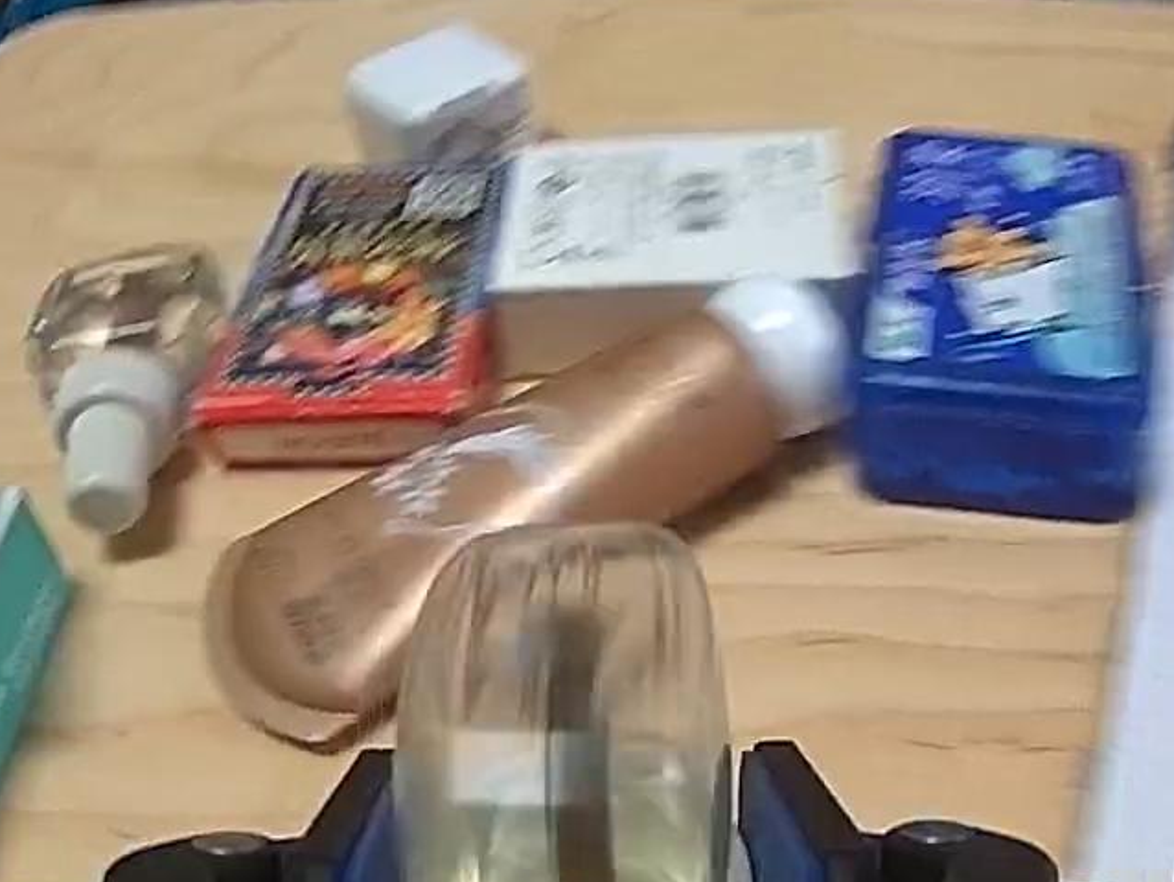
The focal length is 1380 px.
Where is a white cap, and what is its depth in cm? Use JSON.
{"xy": [781, 352], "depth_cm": 25.7}
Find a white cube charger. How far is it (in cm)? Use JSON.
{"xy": [442, 92], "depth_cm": 34.8}
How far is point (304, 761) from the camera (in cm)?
23.8
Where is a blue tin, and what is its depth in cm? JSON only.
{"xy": [1012, 313], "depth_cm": 25.3}
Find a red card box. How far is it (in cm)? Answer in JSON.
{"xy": [368, 313], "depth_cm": 29.5}
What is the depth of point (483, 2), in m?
0.45
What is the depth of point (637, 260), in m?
0.29
